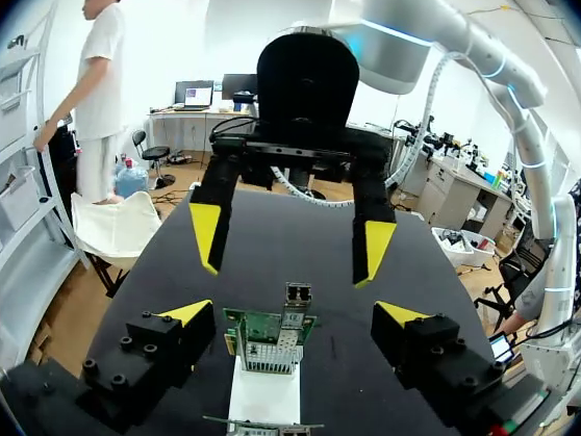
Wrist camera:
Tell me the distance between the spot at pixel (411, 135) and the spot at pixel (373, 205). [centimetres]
237.8 centimetres
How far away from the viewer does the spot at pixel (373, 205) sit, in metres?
0.139 metres
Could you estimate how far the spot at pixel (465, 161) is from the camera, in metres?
2.104 metres
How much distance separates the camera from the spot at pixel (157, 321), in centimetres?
6.4 centimetres
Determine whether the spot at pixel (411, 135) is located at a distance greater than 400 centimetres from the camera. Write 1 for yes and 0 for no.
0
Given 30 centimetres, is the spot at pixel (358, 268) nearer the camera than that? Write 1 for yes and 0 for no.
1
